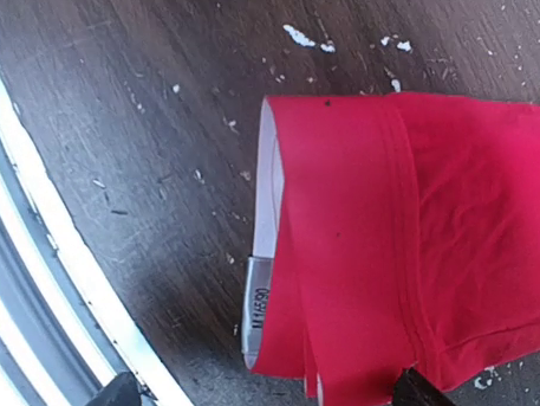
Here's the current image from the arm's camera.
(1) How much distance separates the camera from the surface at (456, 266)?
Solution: 10.4 cm
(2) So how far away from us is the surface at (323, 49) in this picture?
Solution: 12.2 cm
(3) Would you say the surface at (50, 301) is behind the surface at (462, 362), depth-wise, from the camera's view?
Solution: yep
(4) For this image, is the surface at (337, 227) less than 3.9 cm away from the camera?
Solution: nope
